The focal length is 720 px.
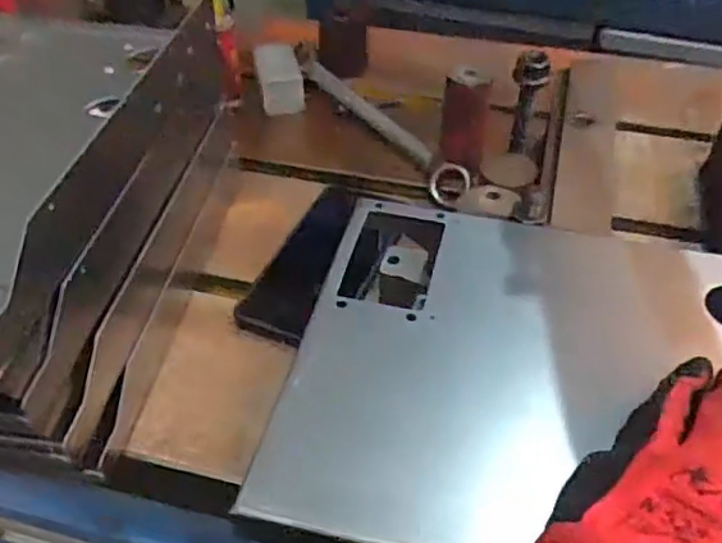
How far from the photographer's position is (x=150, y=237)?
461 millimetres

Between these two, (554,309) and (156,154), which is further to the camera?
(156,154)

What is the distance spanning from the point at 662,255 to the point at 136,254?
307 millimetres

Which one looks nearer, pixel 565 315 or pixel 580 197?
pixel 565 315

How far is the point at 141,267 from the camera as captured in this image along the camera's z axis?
1.475 ft

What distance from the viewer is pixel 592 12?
3.732ft

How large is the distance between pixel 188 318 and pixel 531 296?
0.857 ft

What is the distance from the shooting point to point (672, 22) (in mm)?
1127

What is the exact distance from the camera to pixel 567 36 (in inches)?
45.43

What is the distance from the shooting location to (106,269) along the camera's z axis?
0.411m

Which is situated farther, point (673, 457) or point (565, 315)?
point (565, 315)

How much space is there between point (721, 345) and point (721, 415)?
0.228 feet

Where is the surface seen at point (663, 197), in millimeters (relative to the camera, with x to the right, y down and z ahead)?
(263, -64, 624)

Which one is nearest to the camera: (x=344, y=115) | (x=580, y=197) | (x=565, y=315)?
(x=565, y=315)

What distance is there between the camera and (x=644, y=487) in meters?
0.256

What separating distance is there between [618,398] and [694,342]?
0.182ft

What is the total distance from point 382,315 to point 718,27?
1000mm

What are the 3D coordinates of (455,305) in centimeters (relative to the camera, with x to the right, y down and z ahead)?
(4.8, 1.7, 36.6)

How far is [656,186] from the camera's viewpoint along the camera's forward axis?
63.7cm

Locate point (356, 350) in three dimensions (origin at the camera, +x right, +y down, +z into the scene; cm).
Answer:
(-0.2, 3.7, 34.2)

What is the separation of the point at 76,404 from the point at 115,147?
14.2 centimetres

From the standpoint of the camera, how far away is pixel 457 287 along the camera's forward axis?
372 mm

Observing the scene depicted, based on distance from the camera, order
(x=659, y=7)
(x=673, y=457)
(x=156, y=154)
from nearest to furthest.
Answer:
1. (x=673, y=457)
2. (x=156, y=154)
3. (x=659, y=7)
